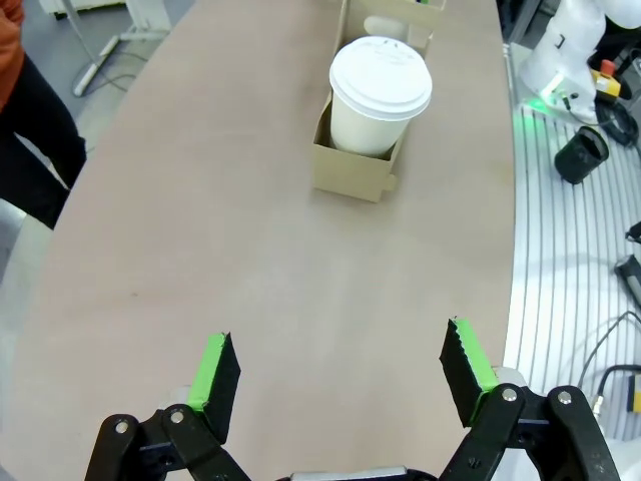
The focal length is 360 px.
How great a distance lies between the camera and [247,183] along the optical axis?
0.447m

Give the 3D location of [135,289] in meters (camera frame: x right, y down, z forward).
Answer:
(-0.223, 0.052, 0.398)

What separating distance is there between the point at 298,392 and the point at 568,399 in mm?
319

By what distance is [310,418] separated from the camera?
35.4 centimetres

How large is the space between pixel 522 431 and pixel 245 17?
70.8 cm

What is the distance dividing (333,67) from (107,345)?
0.391 metres

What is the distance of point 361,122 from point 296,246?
166mm

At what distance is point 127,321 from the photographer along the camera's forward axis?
1.262ft

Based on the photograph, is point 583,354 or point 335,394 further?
point 583,354

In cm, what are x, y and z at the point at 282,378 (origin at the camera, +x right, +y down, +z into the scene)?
(-4.0, 14.1, 36.9)

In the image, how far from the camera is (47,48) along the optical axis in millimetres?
1769

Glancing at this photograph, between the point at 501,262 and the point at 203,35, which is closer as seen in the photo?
the point at 501,262

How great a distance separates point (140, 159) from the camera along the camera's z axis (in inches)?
18.11

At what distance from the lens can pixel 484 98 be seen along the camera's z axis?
0.511 m

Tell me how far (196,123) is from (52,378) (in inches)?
15.88

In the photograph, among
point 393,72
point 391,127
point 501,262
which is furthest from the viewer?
point 501,262

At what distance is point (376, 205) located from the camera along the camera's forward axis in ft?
1.440

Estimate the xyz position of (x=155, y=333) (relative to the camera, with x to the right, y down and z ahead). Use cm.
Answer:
(-19.0, 10.0, 38.2)

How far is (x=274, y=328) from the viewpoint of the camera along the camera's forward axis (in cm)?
38.7

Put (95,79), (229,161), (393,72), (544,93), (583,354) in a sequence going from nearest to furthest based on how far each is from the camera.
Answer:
1. (393,72)
2. (229,161)
3. (583,354)
4. (544,93)
5. (95,79)

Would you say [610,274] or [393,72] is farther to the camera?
[610,274]

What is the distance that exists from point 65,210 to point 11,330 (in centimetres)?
140.2

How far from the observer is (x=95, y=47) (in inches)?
66.85
